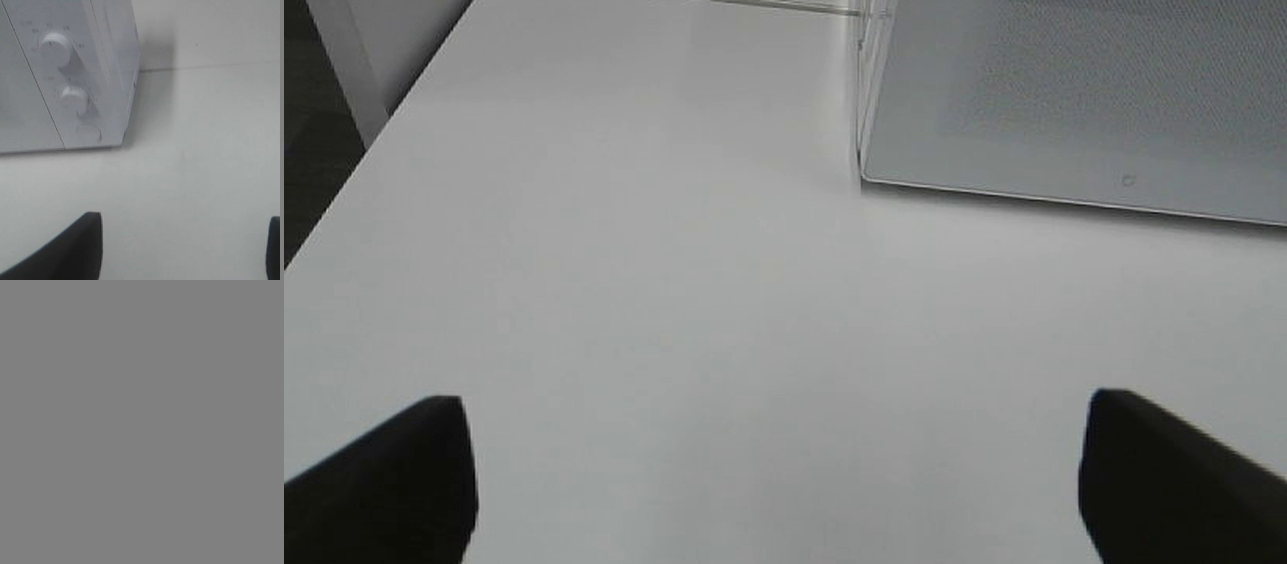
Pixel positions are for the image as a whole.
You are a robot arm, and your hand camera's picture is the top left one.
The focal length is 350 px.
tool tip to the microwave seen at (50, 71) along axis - 37.0 cm.
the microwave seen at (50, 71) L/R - Left.
